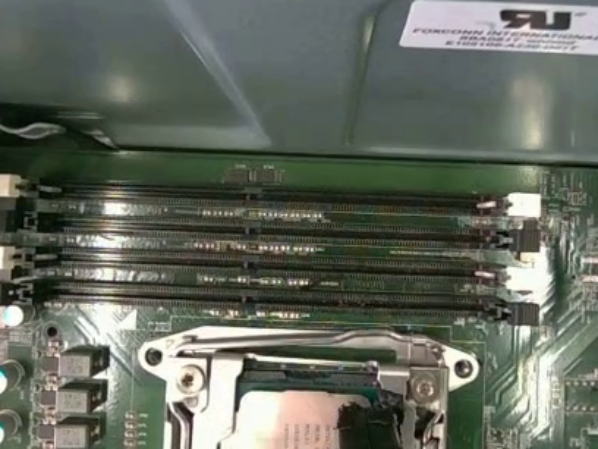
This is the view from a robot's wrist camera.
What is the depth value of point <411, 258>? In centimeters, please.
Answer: Around 17.7 cm.
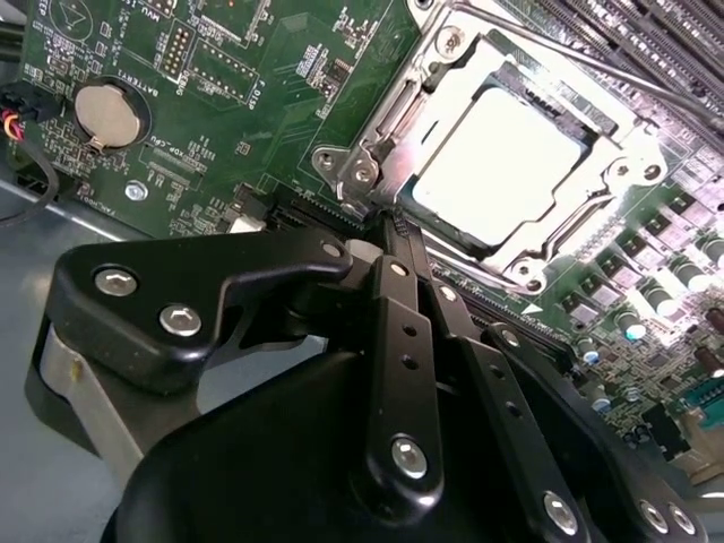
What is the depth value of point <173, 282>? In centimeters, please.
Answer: Around 8.1 cm.
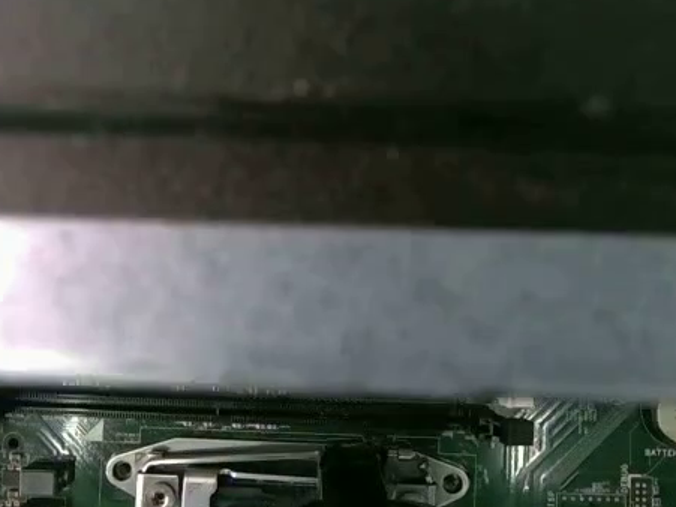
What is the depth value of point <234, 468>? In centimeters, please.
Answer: Around 16.8 cm.
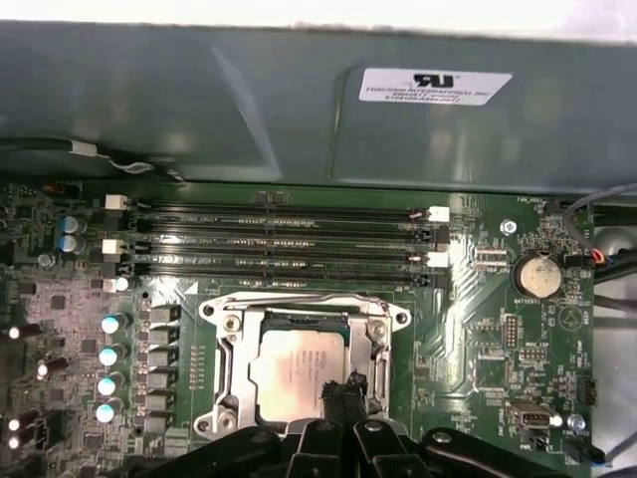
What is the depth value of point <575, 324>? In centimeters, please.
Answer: Around 19.6 cm.
